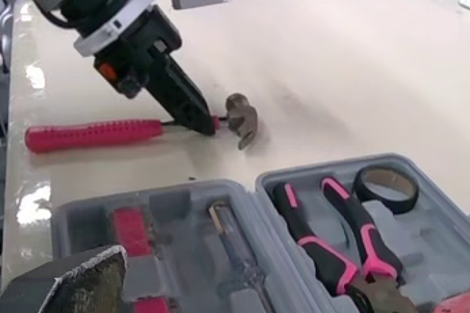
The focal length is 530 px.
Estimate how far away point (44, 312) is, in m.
0.068
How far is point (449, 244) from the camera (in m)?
0.322
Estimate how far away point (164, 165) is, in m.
0.397
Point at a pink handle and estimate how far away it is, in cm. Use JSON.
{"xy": [119, 132], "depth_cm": 41.5}
